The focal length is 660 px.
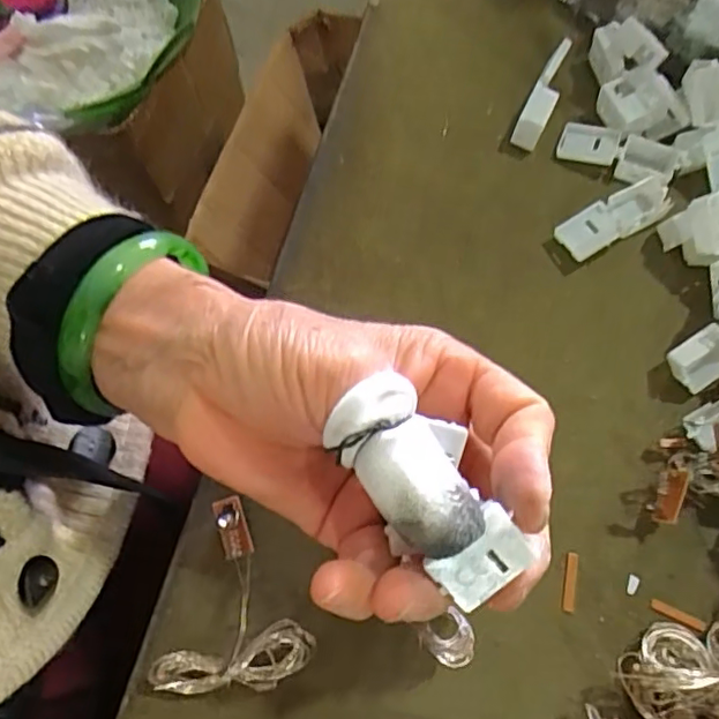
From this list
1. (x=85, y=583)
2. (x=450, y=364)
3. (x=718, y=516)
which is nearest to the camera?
(x=450, y=364)

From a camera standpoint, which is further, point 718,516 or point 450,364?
point 718,516

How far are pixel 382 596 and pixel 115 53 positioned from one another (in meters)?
0.871

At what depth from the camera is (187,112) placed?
95.4 centimetres

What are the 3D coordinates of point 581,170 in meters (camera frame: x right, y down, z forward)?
(0.108, -0.091, 0.322)

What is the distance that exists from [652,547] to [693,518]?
0.022 m

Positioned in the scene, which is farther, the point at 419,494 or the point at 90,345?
the point at 90,345

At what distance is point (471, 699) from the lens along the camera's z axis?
0.232m

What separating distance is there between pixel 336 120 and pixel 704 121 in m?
0.174

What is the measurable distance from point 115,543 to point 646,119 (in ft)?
1.050

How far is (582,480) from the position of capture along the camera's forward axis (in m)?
0.262

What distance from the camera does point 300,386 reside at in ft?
0.594

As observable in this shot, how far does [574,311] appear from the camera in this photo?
293mm

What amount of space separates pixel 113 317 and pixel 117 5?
895mm

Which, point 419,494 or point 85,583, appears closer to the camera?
point 419,494

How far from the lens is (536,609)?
0.244 m

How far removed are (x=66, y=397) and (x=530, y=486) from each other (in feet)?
0.586

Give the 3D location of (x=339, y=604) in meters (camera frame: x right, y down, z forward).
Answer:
(-0.005, 0.065, 0.172)

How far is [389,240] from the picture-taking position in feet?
0.999

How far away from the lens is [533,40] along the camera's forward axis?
1.108ft

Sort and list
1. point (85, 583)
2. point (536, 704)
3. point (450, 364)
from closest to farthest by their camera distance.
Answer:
1. point (450, 364)
2. point (536, 704)
3. point (85, 583)

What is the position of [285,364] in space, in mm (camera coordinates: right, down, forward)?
(-20, 2, 184)

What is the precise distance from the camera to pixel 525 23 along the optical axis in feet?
1.139
